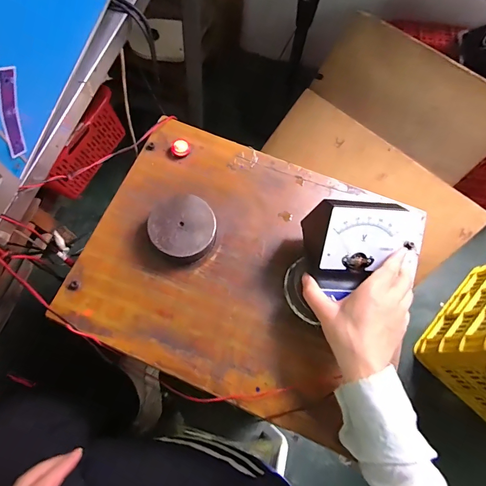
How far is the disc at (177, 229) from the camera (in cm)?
47.7
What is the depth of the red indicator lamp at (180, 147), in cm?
54.2
